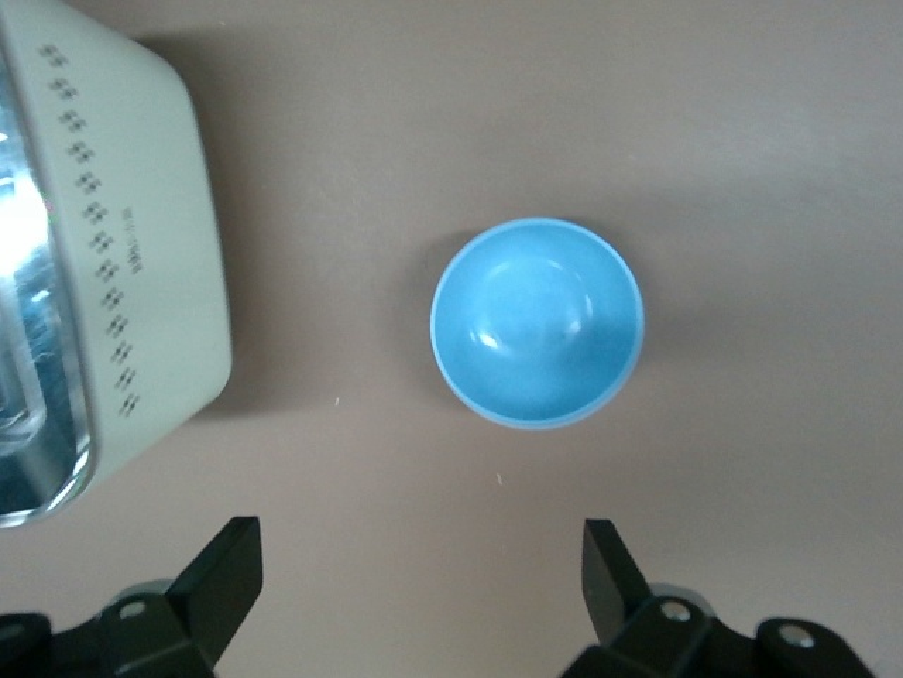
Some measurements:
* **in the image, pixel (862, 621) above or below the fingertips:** Below.
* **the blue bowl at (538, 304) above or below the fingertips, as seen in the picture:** Above.
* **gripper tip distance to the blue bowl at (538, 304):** 24.4 cm.
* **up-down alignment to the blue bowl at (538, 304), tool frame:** 7.1 cm up.
